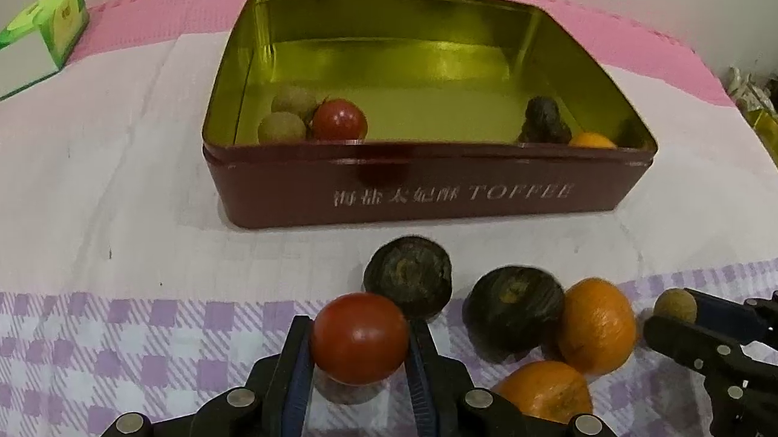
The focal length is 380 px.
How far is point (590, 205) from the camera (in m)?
0.184
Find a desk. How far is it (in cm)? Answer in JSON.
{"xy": [54, 196], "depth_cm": 17.6}
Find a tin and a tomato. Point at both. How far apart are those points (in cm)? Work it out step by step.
Tin: pixel (435, 190), depth ~ 16.0 cm
Tomato: pixel (359, 336), depth ~ 10.1 cm
Gap in the image plane ~ 5.8 cm
Depth gap = 16.0 - 10.1 = 5.9 cm
Straight-line distance = sqrt(gap in the image plane**2 + depth gap**2) = sqrt(5.8**2 + 5.9**2) = 8.3 cm
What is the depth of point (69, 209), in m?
0.171
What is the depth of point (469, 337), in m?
0.149
